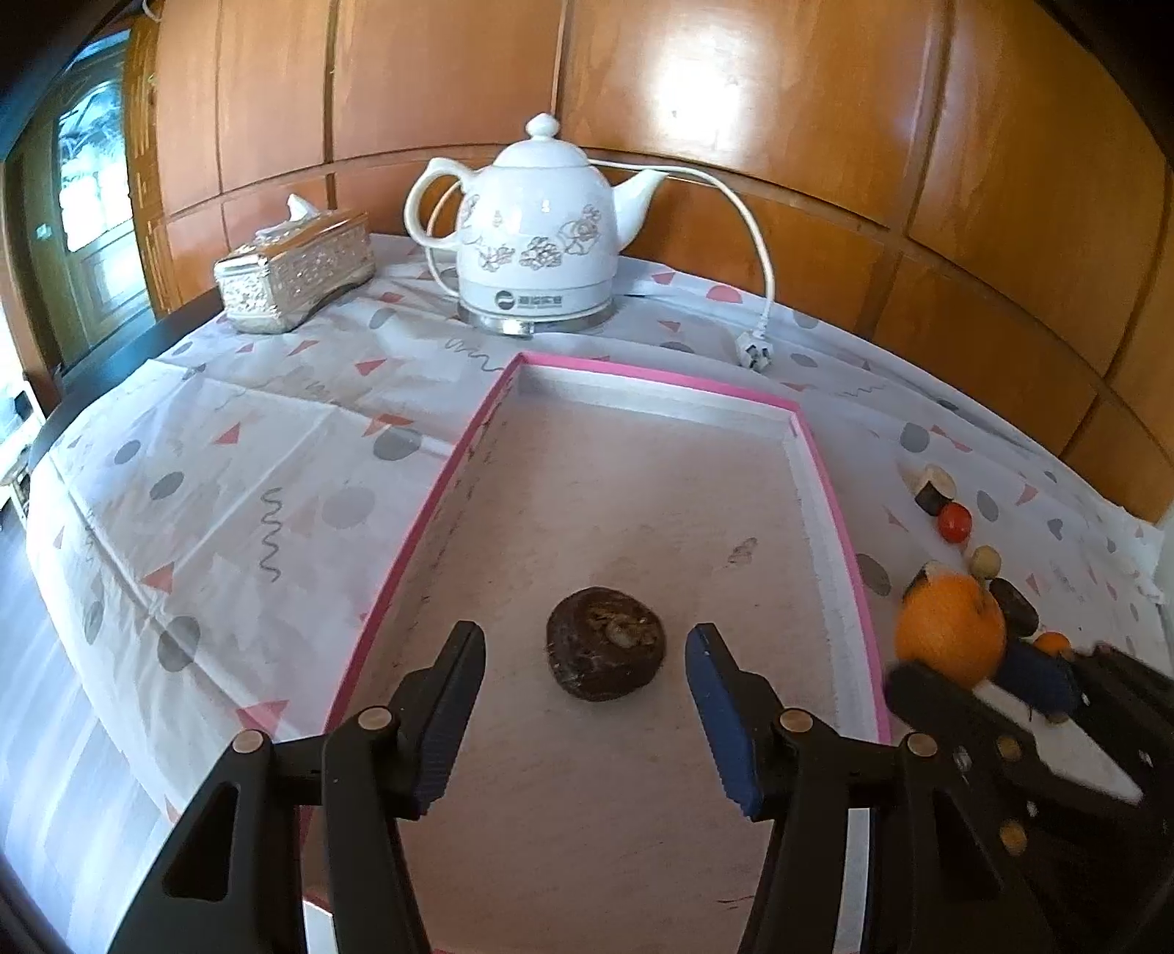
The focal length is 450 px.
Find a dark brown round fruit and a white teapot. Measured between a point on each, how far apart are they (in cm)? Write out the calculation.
Dark brown round fruit: pixel (605, 641), depth: about 15.0 cm
White teapot: pixel (540, 236), depth: about 30.6 cm
Gap across the image: about 26.3 cm
Depth gap = 30.6 - 15.0 = 15.6 cm
Total distance = sqrt(gap across the image^2 + depth gap^2) = sqrt(26.3^2 + 15.6^2) = 30.6 cm
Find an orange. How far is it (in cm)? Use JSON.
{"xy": [952, 627], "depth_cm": 9.2}
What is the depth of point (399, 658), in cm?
15.9
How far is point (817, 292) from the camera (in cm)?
40.6
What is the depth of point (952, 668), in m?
0.090
